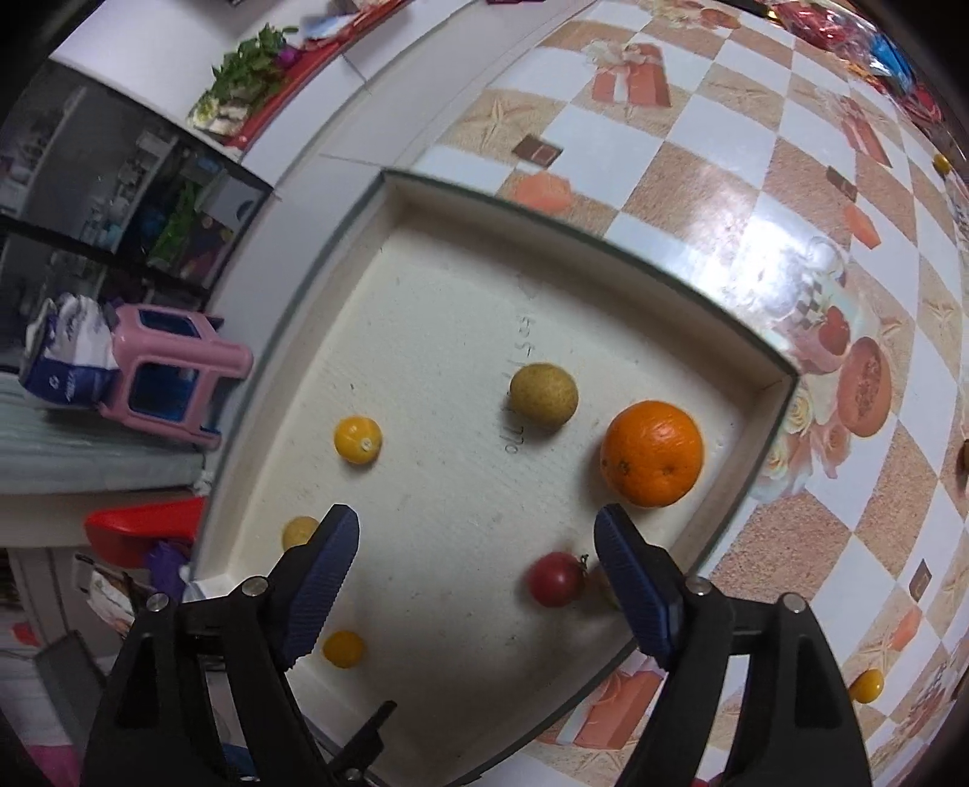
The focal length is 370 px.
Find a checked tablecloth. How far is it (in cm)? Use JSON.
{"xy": [756, 181], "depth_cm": 13.2}
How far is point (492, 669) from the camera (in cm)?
15.2
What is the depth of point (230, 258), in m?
1.095
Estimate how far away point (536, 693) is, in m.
0.144
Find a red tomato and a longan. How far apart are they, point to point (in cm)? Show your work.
Red tomato: at (555, 577), depth ≈ 13.2 cm
Longan: at (543, 397), depth ≈ 13.4 cm
Offset across the image ≈ 7.0 cm
Depth offset = 13.4 − 13.2 = 0.2 cm
Distance = √(offset across the image² + depth offset²) = √(7.0² + 0.2²) = 7.0 cm
